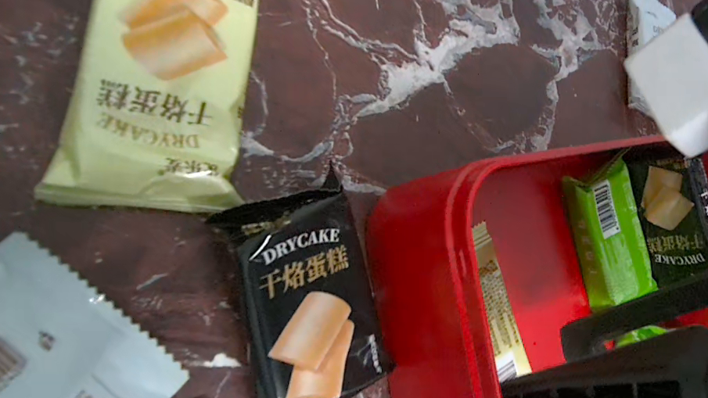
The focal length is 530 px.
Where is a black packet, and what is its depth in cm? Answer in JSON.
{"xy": [293, 235], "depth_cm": 16.6}
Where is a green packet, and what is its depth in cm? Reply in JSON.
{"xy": [601, 199], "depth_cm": 26.5}
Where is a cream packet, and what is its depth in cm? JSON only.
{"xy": [147, 148], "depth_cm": 15.1}
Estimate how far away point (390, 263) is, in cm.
18.9
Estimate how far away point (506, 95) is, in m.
0.264
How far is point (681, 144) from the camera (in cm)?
13.8
